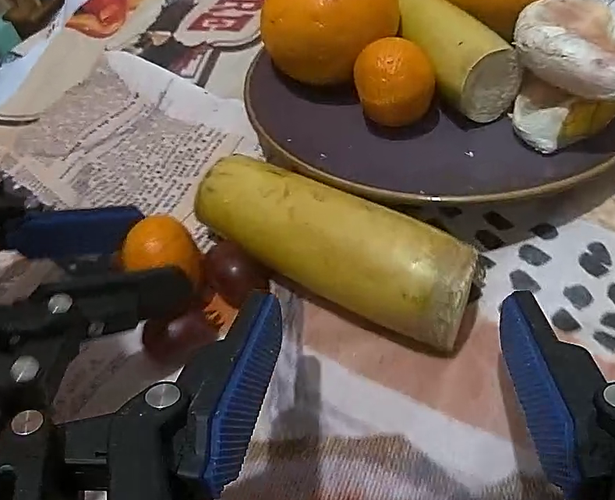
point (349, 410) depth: 5.6 in
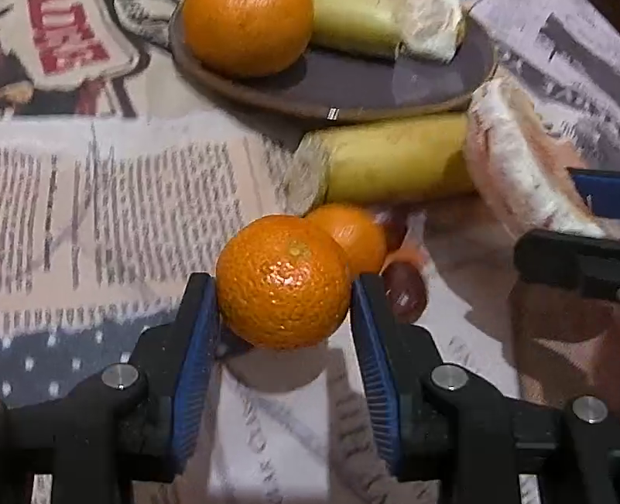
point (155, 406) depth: 3.1 in
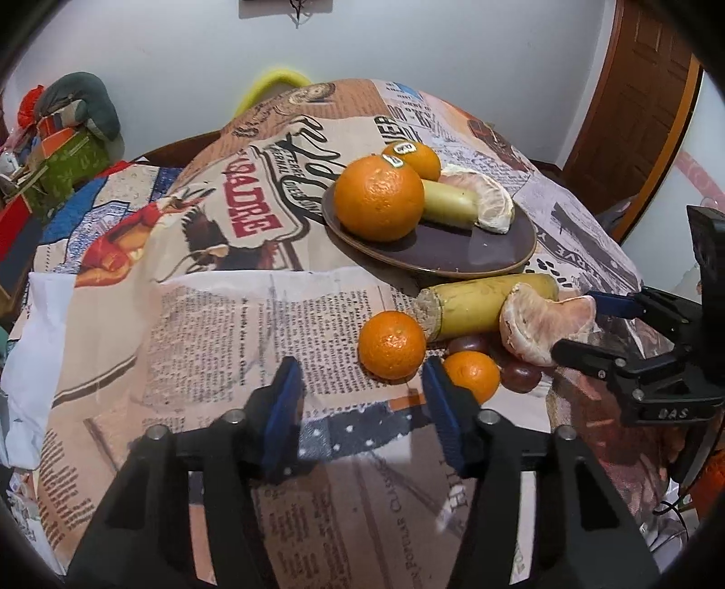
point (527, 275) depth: 6.7 in
